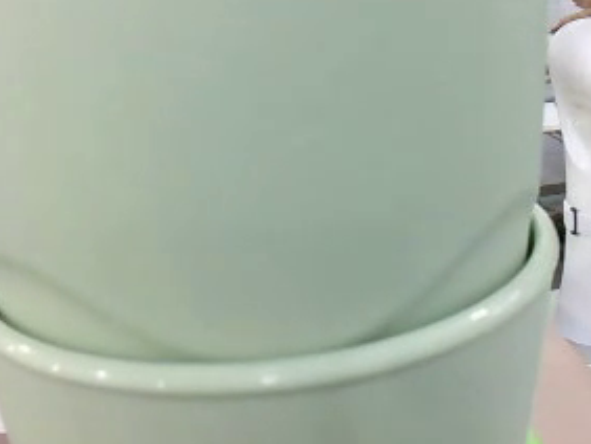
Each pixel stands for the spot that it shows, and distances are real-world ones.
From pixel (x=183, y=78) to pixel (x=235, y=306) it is 2.2 centimeters.
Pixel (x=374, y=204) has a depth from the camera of 7.0 centimeters.
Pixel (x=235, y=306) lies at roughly 7.2 centimeters from the camera.
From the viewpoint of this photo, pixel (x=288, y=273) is 7.1 centimeters away.
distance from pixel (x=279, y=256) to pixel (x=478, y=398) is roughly 3.0 centimeters
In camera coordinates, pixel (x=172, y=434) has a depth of 7.5 centimeters.
